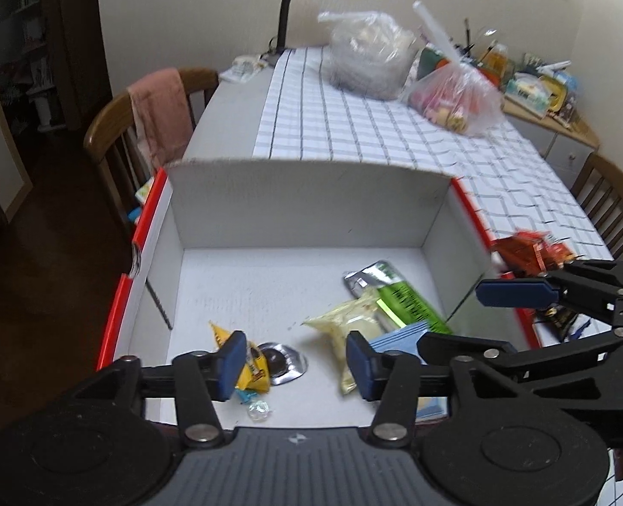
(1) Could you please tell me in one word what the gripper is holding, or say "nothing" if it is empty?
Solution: Nothing
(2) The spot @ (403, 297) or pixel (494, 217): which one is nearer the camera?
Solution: the spot @ (403, 297)
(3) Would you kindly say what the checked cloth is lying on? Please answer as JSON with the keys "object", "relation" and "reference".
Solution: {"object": "checked cloth", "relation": "on", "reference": "table"}
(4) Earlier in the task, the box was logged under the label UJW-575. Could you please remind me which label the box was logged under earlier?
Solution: The box was logged under the label UJW-575.
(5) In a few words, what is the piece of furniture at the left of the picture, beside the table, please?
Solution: A wooden chair
